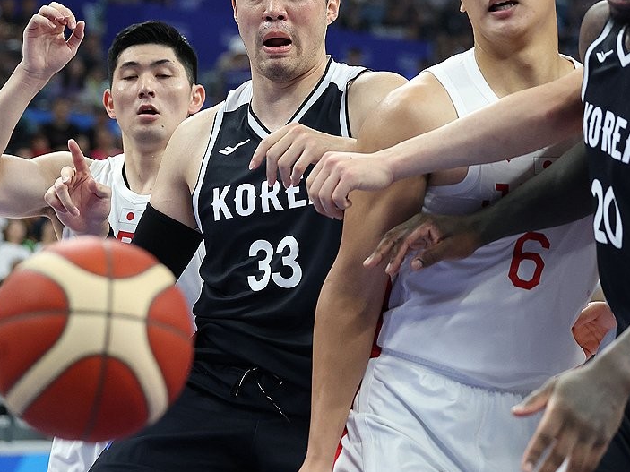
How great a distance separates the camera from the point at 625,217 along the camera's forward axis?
282 centimetres

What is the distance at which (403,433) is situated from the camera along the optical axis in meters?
3.62

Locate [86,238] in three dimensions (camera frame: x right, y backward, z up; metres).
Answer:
(-0.56, -3.15, -0.01)

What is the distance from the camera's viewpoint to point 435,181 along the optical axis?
3.77 metres

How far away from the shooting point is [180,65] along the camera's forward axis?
5.55 metres

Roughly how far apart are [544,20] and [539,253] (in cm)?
71

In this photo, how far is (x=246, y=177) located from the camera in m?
4.20

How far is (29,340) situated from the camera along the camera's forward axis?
9.60 feet

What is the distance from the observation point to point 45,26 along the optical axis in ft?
15.7

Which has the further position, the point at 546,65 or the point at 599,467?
the point at 546,65

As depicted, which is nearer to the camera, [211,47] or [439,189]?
[439,189]

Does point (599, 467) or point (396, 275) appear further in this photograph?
point (396, 275)

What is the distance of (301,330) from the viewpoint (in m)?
4.14

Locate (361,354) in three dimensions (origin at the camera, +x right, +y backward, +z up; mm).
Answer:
(133, -3661, -337)

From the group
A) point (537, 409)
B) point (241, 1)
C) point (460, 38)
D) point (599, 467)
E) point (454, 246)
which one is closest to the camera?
point (537, 409)

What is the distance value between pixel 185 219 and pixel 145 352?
58.3 inches

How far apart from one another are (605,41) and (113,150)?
11765 mm

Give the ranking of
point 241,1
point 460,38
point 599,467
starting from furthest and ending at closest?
point 460,38
point 241,1
point 599,467

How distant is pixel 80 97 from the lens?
1507 cm

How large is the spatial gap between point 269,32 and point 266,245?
0.71m

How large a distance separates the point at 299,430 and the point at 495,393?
0.72 m

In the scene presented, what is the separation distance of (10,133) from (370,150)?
6.29 ft

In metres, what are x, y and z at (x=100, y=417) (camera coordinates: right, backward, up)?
(-0.49, -2.96, -0.42)
